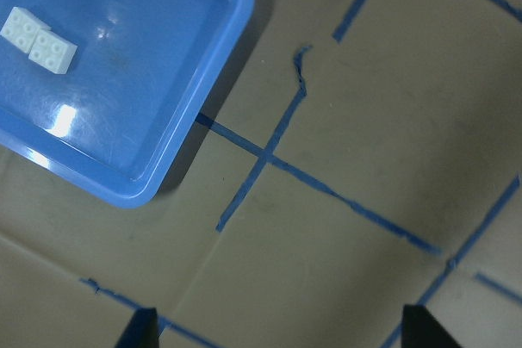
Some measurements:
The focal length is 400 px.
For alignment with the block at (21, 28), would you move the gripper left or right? left
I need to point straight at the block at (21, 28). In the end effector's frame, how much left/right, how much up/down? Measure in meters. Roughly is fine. 0.24 meters left and 0.17 meters up
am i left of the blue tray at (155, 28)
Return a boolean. false
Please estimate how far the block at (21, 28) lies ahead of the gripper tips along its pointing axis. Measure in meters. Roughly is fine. 0.25 meters
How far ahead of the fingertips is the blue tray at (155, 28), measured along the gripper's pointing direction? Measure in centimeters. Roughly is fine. 26 centimeters
